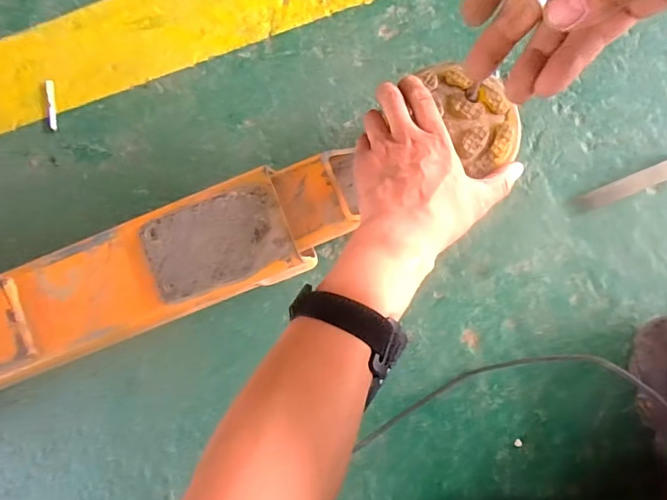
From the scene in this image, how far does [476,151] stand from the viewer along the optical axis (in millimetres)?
386

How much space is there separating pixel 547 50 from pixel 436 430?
41.7cm

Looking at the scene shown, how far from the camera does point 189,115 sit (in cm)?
56.5

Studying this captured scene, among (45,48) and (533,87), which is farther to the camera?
(45,48)

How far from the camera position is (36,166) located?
59.6 cm

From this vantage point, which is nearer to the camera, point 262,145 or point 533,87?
point 533,87

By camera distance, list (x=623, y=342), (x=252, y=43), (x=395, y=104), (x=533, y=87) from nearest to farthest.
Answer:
(x=533, y=87), (x=395, y=104), (x=623, y=342), (x=252, y=43)

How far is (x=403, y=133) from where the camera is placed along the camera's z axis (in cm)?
35.8

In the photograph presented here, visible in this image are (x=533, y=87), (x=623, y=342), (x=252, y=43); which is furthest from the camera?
(x=252, y=43)

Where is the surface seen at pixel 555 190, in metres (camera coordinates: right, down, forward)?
(0.248, -0.066, 0.496)

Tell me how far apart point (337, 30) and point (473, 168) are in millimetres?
272

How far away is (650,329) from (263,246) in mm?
404

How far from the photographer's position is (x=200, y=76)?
0.56 m

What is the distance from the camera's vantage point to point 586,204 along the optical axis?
19.37 inches

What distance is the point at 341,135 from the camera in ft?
1.76

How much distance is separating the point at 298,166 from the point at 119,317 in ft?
0.73

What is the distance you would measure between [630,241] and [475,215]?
0.812 feet

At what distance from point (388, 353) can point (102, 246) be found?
30.3cm

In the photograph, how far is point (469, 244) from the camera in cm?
51.0

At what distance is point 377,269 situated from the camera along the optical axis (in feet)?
1.01

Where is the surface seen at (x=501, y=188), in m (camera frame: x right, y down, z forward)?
(0.139, -0.050, 0.369)

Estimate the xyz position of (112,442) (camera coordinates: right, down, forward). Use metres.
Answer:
(-0.264, 0.231, 0.566)

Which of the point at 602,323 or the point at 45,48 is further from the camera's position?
the point at 45,48
